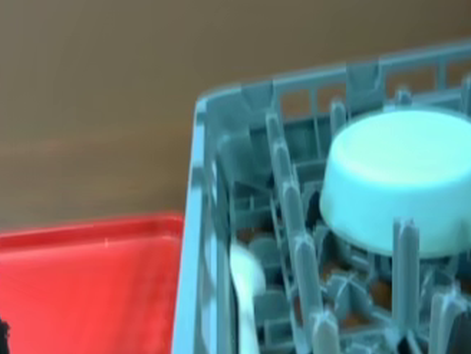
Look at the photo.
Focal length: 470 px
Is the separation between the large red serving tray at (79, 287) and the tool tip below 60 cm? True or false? True.
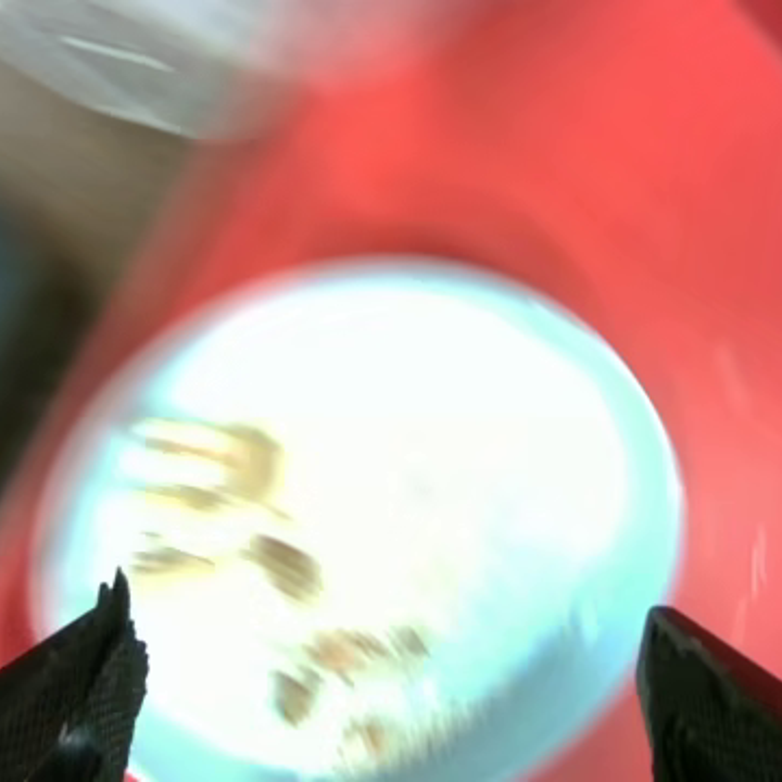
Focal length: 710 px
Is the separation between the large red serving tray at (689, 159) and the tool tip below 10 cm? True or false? False.
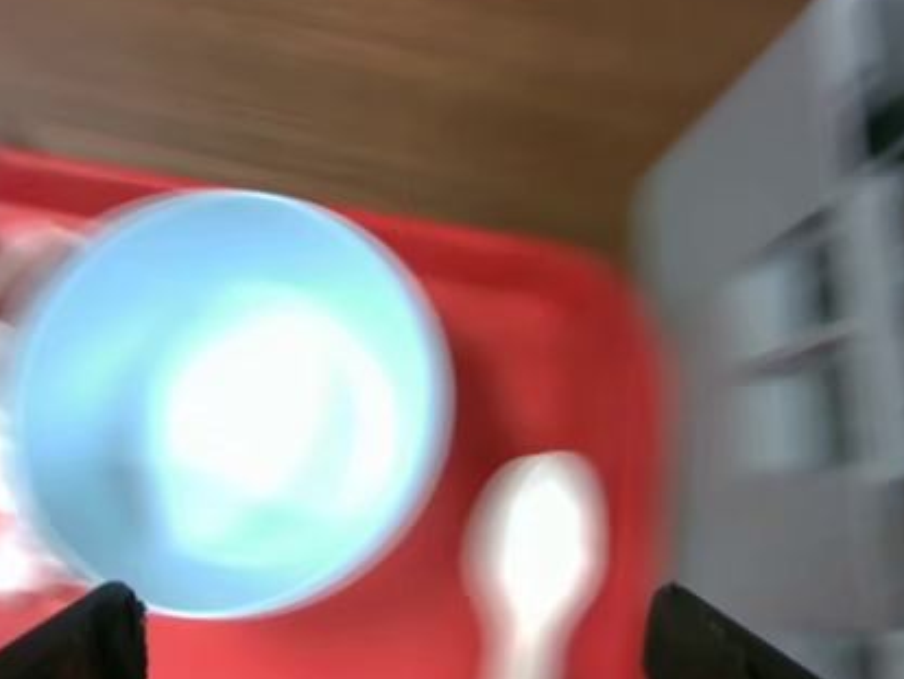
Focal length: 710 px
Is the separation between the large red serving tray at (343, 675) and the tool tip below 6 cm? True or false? False.
